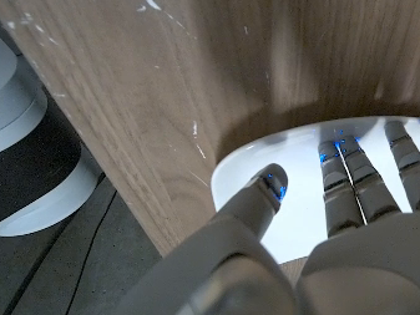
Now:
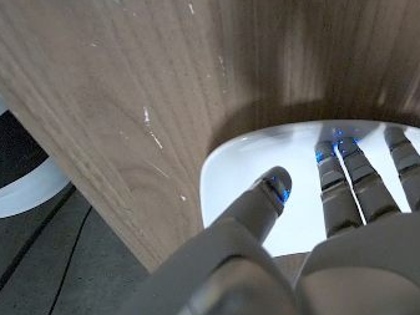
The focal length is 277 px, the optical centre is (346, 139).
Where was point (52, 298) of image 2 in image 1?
[66, 312]
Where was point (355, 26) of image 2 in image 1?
[389, 39]
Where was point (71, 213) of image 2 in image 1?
[82, 227]
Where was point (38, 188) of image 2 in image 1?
[62, 203]
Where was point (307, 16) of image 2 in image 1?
[346, 32]
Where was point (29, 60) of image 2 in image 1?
[99, 83]
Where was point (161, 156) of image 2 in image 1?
[204, 165]
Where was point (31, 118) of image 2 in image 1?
[93, 136]
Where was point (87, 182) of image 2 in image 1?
[134, 193]
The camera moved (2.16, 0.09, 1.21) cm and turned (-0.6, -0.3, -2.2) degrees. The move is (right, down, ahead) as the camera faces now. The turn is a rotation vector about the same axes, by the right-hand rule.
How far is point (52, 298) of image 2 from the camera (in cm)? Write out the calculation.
In image 1: (66, 312)
Lens distortion: small, but non-square pixels can throw off triangulation
Depth by eye ≈ 80.2 cm
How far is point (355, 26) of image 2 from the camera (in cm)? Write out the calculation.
In image 1: (389, 39)
Lens distortion: small, but non-square pixels can throw off triangulation
Depth by eye ≈ 14.1 cm
